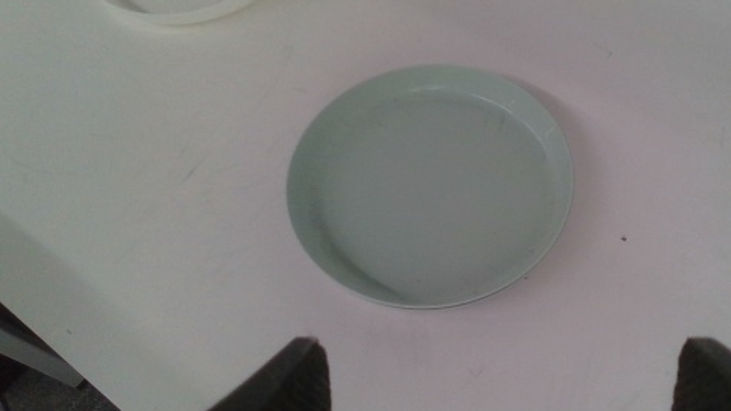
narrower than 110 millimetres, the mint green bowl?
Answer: No
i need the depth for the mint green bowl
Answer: Somewhere near 453 millimetres.
